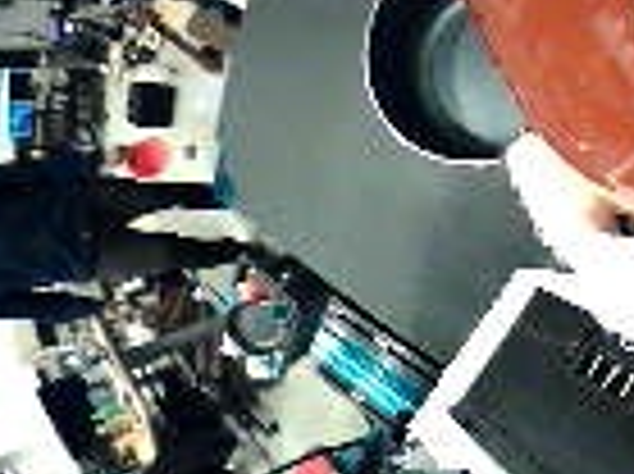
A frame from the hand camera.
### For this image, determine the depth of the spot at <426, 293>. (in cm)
It's about 37.2cm away.

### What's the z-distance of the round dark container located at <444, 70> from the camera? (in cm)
31.2cm or so.

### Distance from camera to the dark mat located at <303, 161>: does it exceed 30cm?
yep

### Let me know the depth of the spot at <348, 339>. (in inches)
The camera is 24.0in from the spot at <348, 339>.

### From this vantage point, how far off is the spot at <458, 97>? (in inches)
Roughly 12.1in from the viewpoint.

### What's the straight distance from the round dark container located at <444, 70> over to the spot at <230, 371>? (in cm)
Around 326.0cm.

